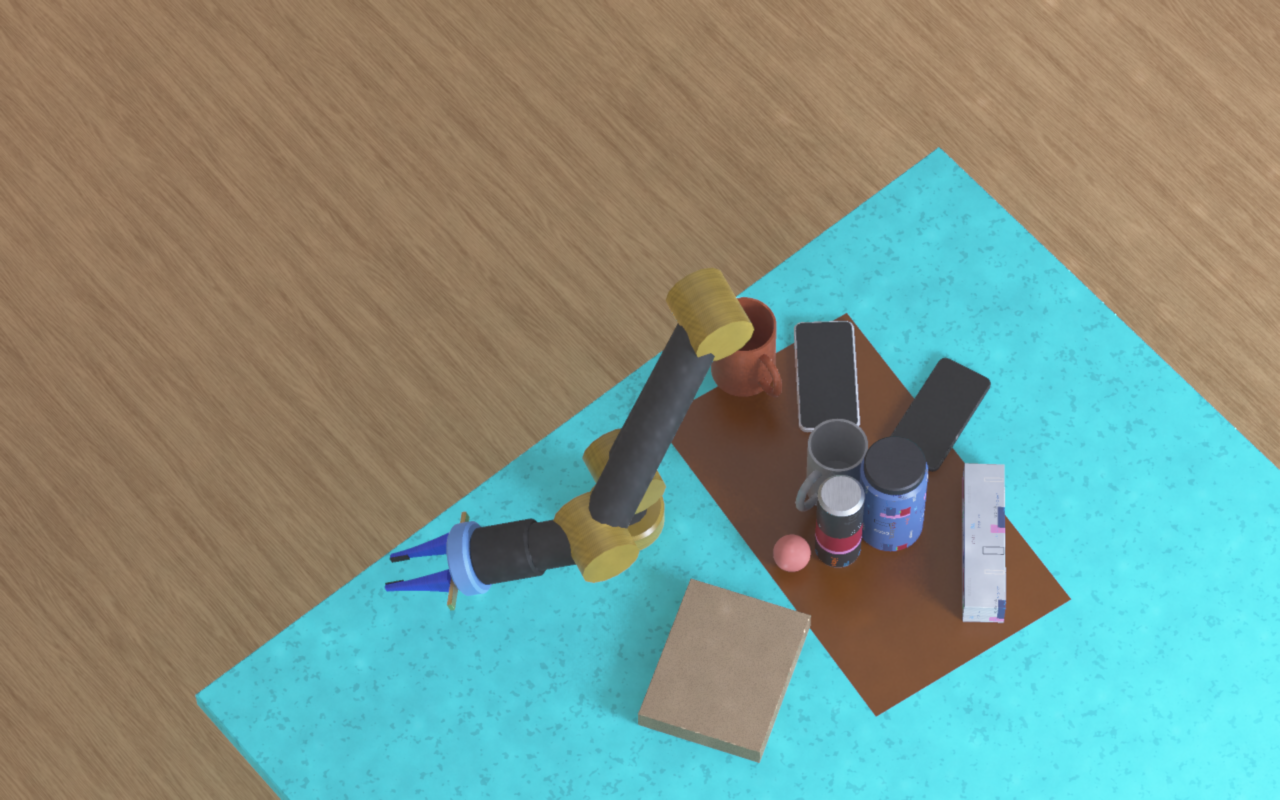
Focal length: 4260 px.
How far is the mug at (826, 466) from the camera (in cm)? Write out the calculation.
Real span ≈ 6.2 cm
Opposite edges: (807, 462), (859, 473)
Apparent span = √((859 - 807)² + (473 - 462)²) = 53 px
Depth = focal length × real span / apparent span = 4260 × 6.2 / 53 = 498.3 cm
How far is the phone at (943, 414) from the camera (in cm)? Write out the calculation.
Real span ≈ 6.8 cm
Opposite edges: (916, 397), (964, 428)
Apparent span = √((964 - 916)² + (428 - 397)²) = 57 px
Depth = focal length × real span / apparent span = 4260 × 6.8 / 57 = 508.2 cm
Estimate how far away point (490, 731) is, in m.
4.809
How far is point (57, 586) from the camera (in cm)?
558.1
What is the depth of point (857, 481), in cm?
481.4
